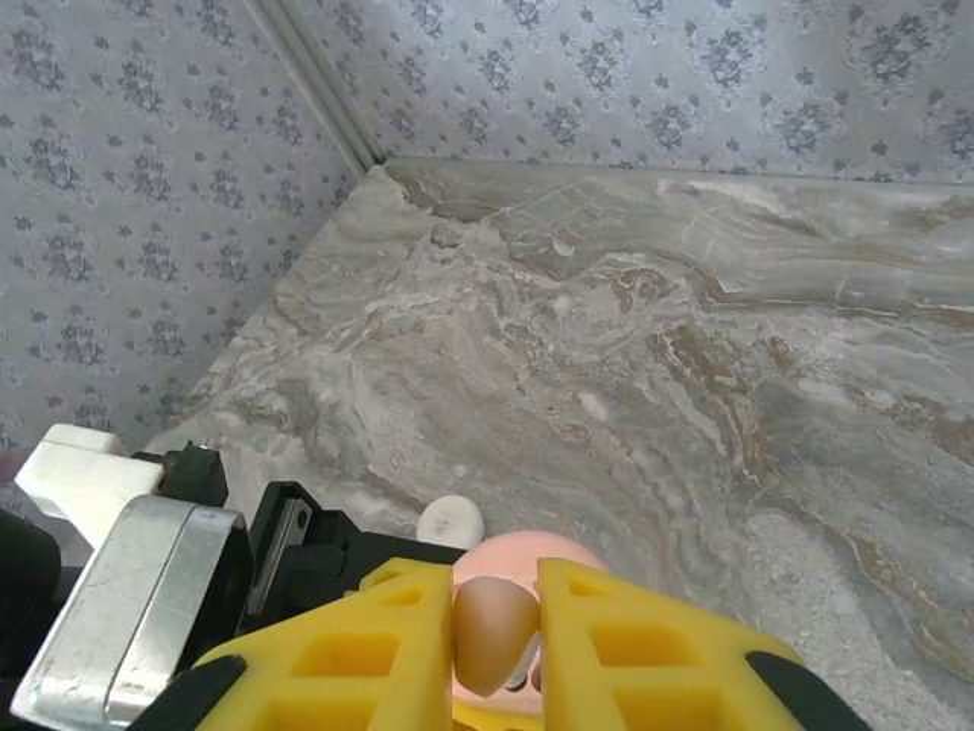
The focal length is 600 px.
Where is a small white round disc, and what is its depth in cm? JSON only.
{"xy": [451, 521], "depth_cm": 41.7}
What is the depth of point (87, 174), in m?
0.572
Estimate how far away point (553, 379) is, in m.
0.482
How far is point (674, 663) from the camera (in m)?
0.070
